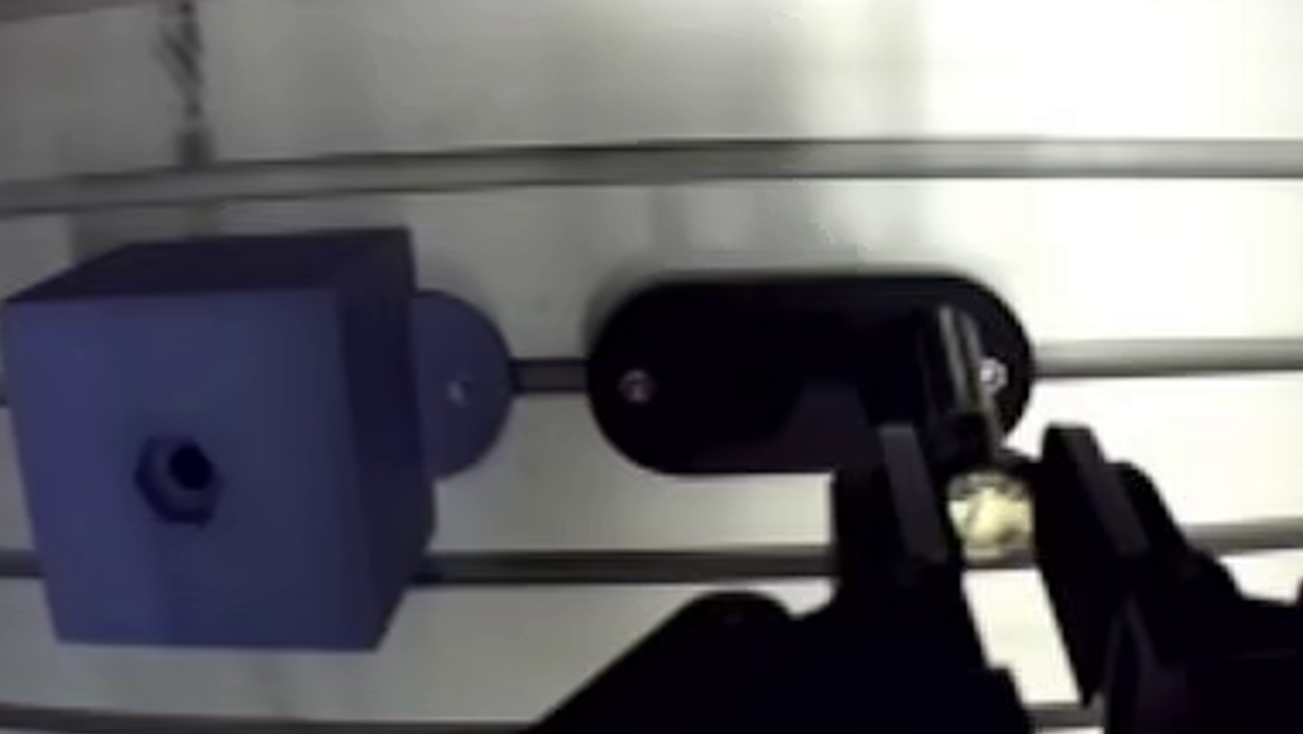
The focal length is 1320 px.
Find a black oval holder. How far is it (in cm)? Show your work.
Position in the image: (749, 368)
Endpoints: (584, 369), (1037, 375)
Apparent size = √((1037 − 584)² + (375 − 369)²) = 453 px
Physical size ≈ 10.4 cm
Distance from the camera = focal length × physical size ÷ apparent size = 1320 × 10.4 ÷ 453 = 30.3 cm
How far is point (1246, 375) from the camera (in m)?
0.318
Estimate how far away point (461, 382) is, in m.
0.302
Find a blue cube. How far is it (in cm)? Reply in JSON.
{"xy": [200, 464], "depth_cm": 25.0}
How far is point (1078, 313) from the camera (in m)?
0.311
